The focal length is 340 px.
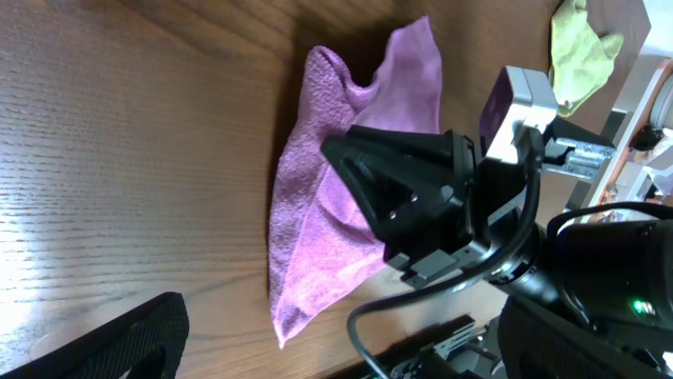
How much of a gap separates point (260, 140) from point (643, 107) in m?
1.289

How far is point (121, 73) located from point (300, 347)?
35.0 centimetres

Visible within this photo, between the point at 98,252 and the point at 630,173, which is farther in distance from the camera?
the point at 630,173

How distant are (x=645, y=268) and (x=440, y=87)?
0.257 metres

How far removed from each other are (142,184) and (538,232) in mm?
271

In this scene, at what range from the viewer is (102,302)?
0.246 meters

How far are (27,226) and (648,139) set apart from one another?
59.58 inches

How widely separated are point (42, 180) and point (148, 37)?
10.4cm

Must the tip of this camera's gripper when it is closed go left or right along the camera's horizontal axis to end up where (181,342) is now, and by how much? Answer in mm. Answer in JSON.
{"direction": "left", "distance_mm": 44}

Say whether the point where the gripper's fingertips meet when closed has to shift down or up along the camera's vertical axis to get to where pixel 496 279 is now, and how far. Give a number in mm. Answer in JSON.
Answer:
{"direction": "down", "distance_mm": 28}

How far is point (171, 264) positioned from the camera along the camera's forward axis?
26.9 cm

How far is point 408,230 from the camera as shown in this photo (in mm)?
217

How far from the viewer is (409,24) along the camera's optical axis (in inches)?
12.89

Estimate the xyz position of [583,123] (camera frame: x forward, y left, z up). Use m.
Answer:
(0.759, -0.546, 0.149)

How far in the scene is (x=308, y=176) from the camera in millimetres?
282

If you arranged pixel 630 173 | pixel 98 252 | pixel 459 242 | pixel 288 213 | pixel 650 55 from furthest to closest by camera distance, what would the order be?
pixel 630 173
pixel 650 55
pixel 288 213
pixel 98 252
pixel 459 242

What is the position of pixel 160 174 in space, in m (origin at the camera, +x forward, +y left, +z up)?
(0.238, 0.125, 0.011)

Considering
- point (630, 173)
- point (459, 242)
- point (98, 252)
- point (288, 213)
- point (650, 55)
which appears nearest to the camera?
point (459, 242)

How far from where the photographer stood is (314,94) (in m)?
0.255

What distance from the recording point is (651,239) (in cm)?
16.4

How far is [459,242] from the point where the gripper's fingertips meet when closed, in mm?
120

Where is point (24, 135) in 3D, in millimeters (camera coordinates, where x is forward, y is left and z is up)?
(185, 172, 30)

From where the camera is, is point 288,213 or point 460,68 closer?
point 288,213

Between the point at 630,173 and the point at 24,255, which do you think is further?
the point at 630,173

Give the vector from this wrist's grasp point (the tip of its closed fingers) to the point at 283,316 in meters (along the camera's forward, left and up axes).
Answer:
(0.269, 0.059, -0.101)

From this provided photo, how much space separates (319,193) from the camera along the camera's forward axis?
0.321 m

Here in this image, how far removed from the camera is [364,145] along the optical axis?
21.0 centimetres
